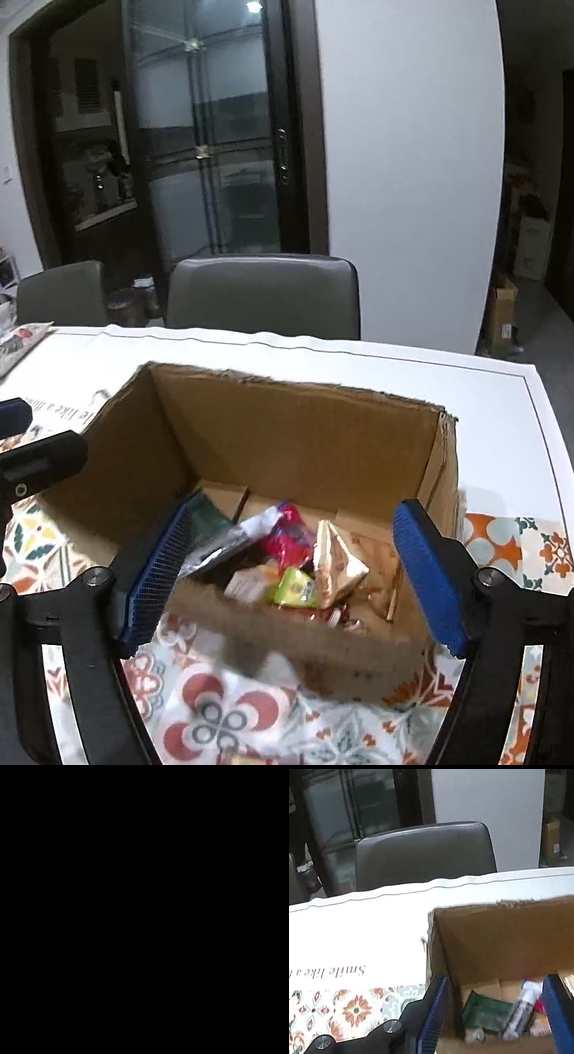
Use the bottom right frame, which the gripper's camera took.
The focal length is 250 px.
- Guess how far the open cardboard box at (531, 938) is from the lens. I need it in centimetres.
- About 27.7 centimetres
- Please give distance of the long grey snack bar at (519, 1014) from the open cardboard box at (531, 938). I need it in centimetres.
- About 9.3 centimetres
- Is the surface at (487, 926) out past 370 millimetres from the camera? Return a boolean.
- False
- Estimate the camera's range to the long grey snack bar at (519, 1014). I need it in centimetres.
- About 25.5 centimetres
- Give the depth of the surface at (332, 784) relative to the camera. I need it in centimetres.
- About 122.7 centimetres
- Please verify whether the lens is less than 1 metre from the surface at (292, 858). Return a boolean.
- True
